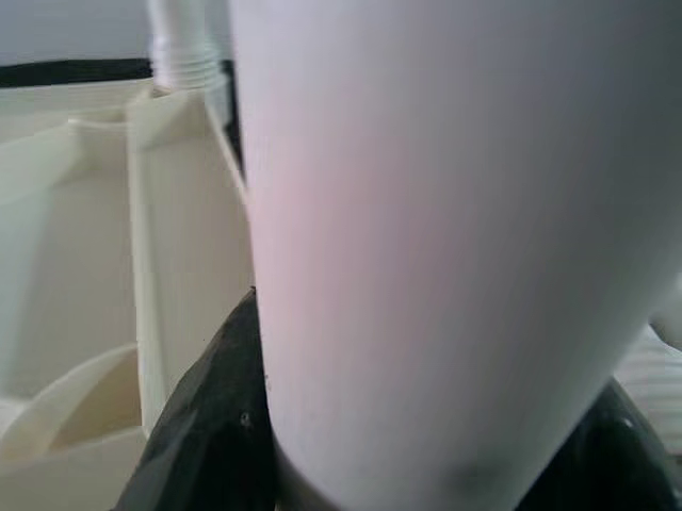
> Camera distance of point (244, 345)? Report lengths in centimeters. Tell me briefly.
About 6.6 cm from the camera.
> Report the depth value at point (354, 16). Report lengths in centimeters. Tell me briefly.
4.0 cm, roughly.
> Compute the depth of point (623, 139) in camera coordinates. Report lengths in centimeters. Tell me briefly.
About 4.2 cm.
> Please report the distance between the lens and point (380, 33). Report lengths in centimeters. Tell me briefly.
About 4.0 cm from the camera.
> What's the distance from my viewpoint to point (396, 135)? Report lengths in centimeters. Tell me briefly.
Roughly 4.4 cm from the viewpoint.
